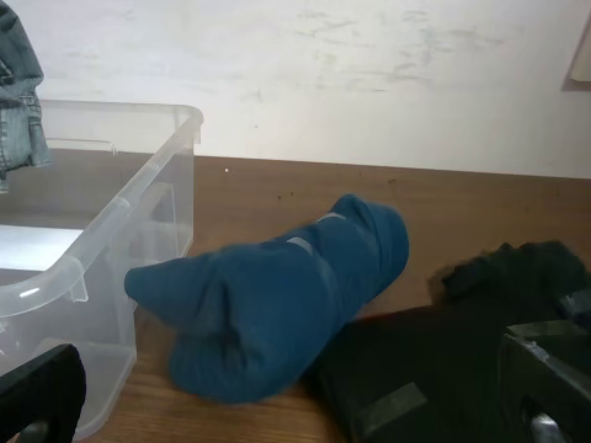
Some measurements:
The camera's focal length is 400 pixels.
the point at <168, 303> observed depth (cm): 23.1
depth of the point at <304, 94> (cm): 57.8
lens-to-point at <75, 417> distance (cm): 8.9
